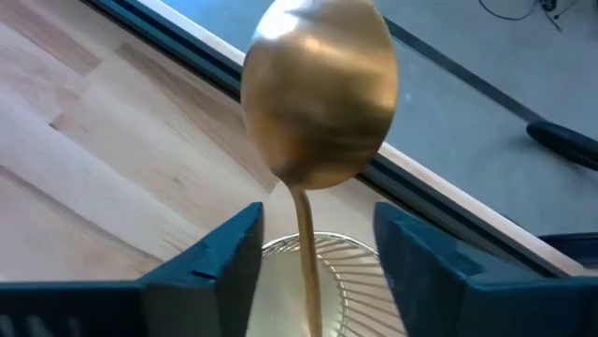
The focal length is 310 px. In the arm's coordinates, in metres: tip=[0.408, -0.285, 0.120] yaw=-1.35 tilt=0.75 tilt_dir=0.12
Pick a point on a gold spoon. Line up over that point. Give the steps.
Gold spoon: pixel (318, 94)
Spot straight below the gripper: (299, 256)
Error right in the image ≈ -0.009 m (measured parallel to the ground, though from here the point appears right of the landing spot)
Error up in the image ≈ 0.026 m
Image right, in the arm's axes = (cos(yaw), sin(yaw)) = (cos(-1.35), sin(-1.35)) = (0.219, -0.976)
Image up, in the arm's axes = (-sin(yaw), cos(yaw)) = (0.976, 0.219)
Move = error right × image right + error up × image up = -0.009 × (0.219, -0.976) + 0.026 × (0.976, 0.219) = (0.023, 0.014) m
Target = tip + move = (0.408, -0.285) + (0.023, 0.014) = (0.431, -0.271) m
Length of the move = √(0.023² + 0.014²) = 0.027 m
Lined up before the move (within 0.02 m)? 0.027 ≥ 0.02, so no
